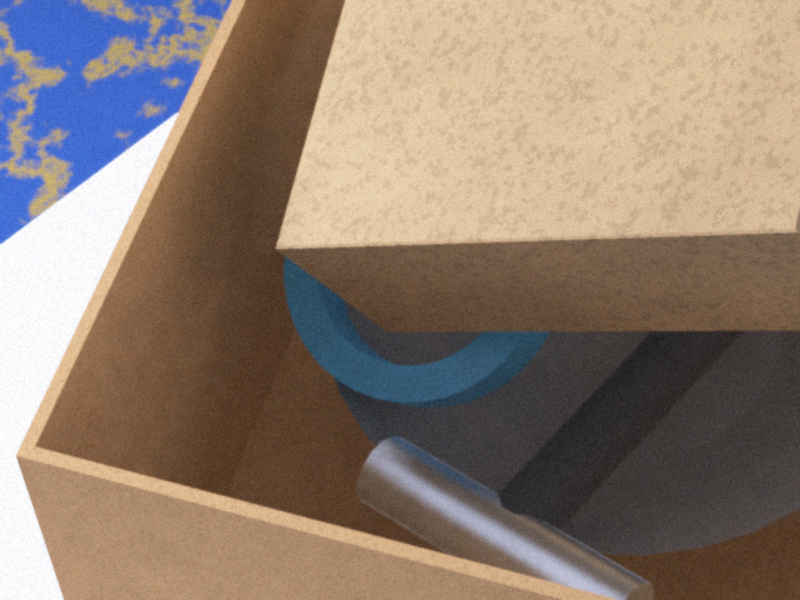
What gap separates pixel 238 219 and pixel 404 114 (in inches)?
5.33

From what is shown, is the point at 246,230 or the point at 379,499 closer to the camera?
the point at 379,499

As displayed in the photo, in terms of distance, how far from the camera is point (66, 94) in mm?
2214

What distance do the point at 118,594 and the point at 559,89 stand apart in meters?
0.23

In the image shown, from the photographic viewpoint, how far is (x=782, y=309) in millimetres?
692

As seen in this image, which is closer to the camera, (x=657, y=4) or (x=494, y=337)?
(x=657, y=4)

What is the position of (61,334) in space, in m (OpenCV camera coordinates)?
(-0.149, 0.015, 0.987)

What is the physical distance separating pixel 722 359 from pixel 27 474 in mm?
297

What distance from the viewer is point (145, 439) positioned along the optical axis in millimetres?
806

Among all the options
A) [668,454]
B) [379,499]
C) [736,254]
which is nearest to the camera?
[736,254]

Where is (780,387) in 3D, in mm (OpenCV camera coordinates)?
(146, 34, 862)

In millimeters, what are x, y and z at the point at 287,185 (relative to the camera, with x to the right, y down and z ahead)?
(-46, -47, 914)

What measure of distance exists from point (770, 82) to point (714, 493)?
0.702ft

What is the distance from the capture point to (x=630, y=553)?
2.643 feet

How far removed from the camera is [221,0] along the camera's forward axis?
7.479ft

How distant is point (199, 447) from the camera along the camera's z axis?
2.878 feet

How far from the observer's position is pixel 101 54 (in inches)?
88.30

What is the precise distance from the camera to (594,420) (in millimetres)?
794

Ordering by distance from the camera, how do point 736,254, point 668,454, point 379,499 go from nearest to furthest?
1. point 736,254
2. point 379,499
3. point 668,454

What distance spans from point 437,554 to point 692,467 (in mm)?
199

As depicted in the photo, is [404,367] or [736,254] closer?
[736,254]

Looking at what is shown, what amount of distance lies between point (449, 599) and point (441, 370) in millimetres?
147

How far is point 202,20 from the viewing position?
226.5cm
